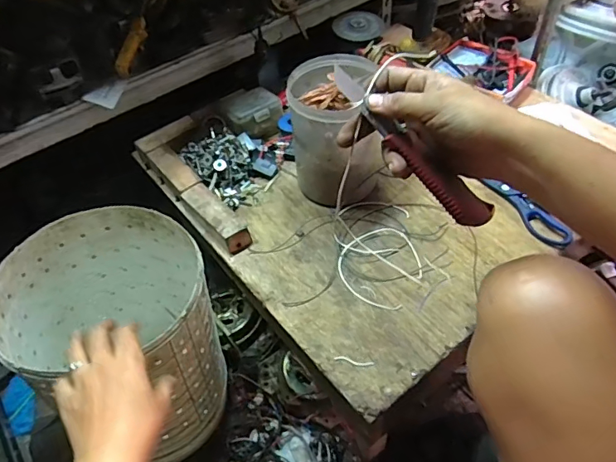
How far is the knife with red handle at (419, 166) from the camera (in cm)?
39.7
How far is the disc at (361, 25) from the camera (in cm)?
91.9
